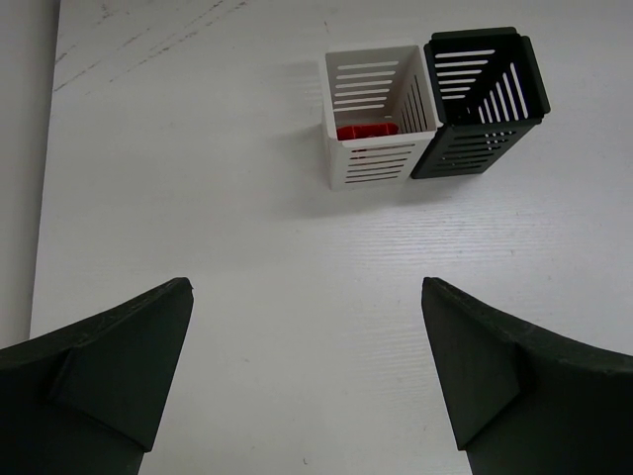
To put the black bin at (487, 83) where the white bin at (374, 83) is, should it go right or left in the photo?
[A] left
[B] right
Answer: A
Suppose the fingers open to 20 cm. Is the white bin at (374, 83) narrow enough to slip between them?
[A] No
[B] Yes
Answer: B
